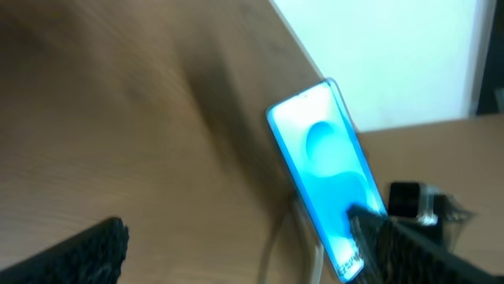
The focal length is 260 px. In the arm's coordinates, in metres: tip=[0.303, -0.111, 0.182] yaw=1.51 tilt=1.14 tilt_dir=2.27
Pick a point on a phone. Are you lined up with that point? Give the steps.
Phone: pixel (309, 118)
Spot straight below the gripper: (43, 214)
Offset right in the image ≈ 0.100 m
Offset up in the image ≈ 0.074 m
Image right, in the arm's axes = (cos(yaw), sin(yaw)) = (cos(1.51), sin(1.51)) = (0.061, 0.998)
Image up, in the arm's axes = (-sin(yaw), cos(yaw)) = (-0.998, 0.061)
Move = offset right * image right + offset up * image up = 0.100 * (0.061, 0.998) + 0.074 * (-0.998, 0.061) = (-0.068, 0.104) m
Target = tip + move = (0.303, -0.111) + (-0.068, 0.104) = (0.235, -0.007) m
Distance to move = sqrt((-0.068)^2 + 0.104^2) = 0.124 m
Lined up (within 0.02 m)? 0.124 >= 0.02, so no
